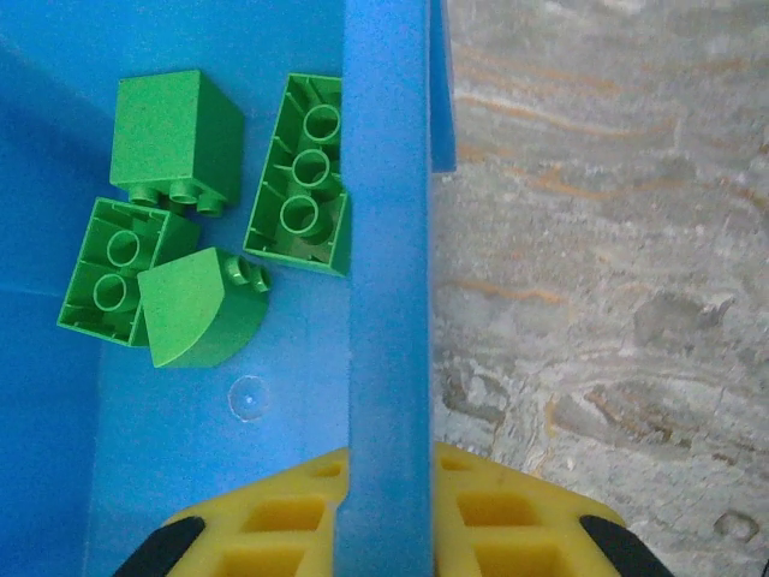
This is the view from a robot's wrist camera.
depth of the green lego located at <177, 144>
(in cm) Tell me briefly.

About 15.1 cm.

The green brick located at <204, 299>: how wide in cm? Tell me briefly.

Approximately 4.0 cm.

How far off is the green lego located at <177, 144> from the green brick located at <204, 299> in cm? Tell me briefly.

About 5.2 cm, straight-line.

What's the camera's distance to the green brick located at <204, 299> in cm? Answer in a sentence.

It's about 14.3 cm away.

